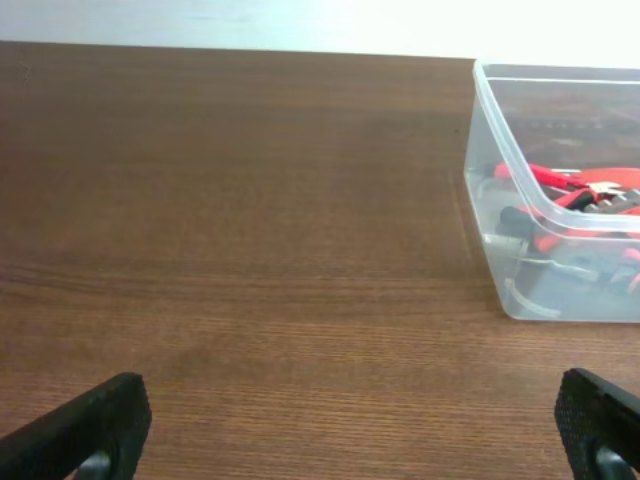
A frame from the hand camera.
farther one between the surface at [348, 452] and the surface at [290, 66]:
surface at [290, 66]
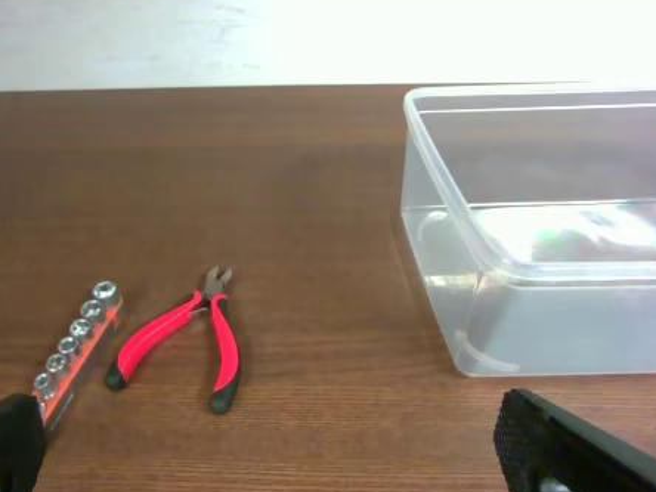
farther one between the surface at [15, 313] and the surface at [149, 144]:
surface at [149, 144]
